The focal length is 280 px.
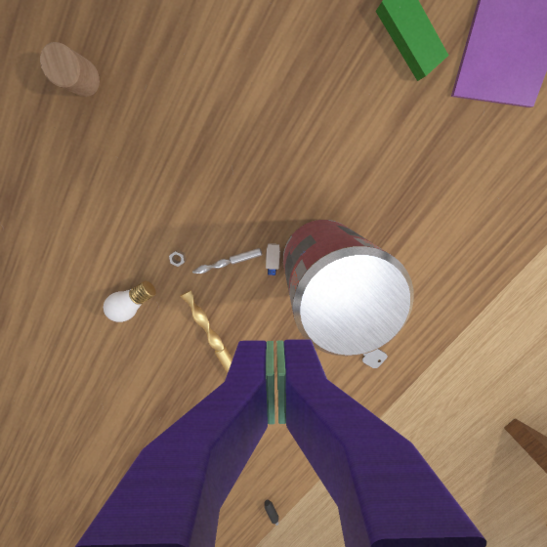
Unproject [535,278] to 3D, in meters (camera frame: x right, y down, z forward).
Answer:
(0.932, 0.019, 0.985)

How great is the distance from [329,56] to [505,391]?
4.823 feet

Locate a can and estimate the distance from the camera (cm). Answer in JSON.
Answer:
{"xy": [345, 289], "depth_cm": 16.1}

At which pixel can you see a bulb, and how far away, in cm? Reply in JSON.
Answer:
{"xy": [127, 302], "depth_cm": 25.4}

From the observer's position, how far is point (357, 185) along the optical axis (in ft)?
0.813

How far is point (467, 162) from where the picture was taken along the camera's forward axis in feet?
0.800

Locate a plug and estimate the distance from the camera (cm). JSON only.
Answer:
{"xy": [273, 259], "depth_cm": 26.2}

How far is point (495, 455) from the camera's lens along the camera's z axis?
1279 millimetres

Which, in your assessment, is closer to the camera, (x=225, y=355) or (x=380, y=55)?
(x=380, y=55)

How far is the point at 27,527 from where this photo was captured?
0.391 metres

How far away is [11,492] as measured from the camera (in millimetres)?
366

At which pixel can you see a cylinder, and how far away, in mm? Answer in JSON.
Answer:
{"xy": [68, 69], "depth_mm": 192}

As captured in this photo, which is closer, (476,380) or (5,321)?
(5,321)

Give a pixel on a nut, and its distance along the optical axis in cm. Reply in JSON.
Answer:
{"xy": [176, 262], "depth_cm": 26.3}

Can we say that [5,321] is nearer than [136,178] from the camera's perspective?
No

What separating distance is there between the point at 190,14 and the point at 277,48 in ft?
0.221

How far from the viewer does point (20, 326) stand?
28.5 cm

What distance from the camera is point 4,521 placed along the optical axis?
38.5cm

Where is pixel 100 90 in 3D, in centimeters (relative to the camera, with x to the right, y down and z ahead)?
(-13.7, -14.4, 21.8)

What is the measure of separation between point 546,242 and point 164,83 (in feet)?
1.232

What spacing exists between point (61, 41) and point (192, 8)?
0.335 feet

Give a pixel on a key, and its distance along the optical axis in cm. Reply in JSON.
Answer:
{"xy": [374, 357], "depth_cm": 30.7}

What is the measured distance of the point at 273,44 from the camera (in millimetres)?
212
